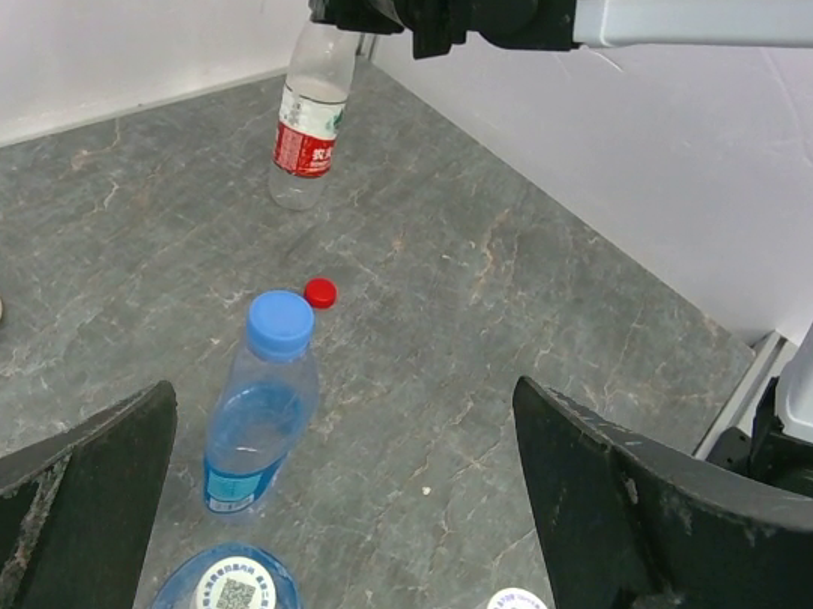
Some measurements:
How far does the TCP still need to travel forward to reach the level of the red cap at (320, 290) in inches? Tell me briefly. -> 12.5 in or so.
In the direction the gripper is pointing, how far off is the blue-capped bottle in inches? Tell me briefly. -> About 3.3 in.
Is the gripper currently to the right of the blue-capped bottle, so that it must move left? Reply YES or NO. -> YES.
What's the distance to the white cap at (233, 597) from the camera position in inches? Answer in a sentence. -> Its depth is about 8.3 in.
